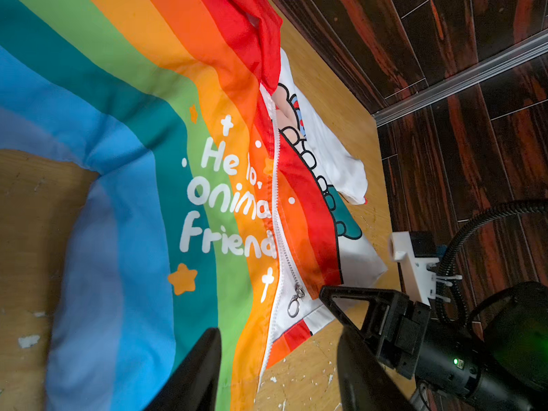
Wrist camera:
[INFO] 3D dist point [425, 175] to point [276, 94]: 55.7cm
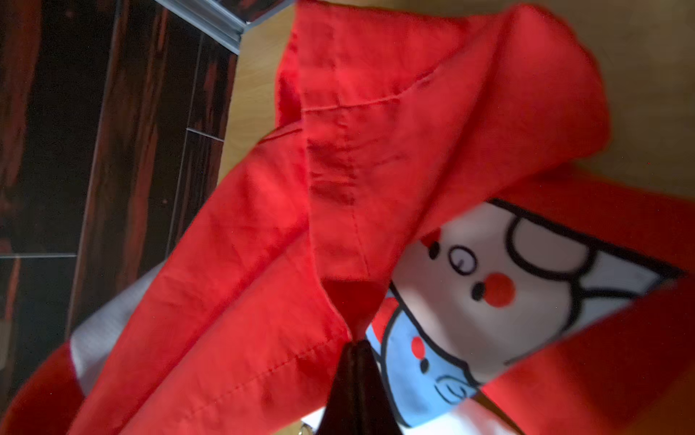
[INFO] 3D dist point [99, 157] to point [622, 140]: 60.3cm
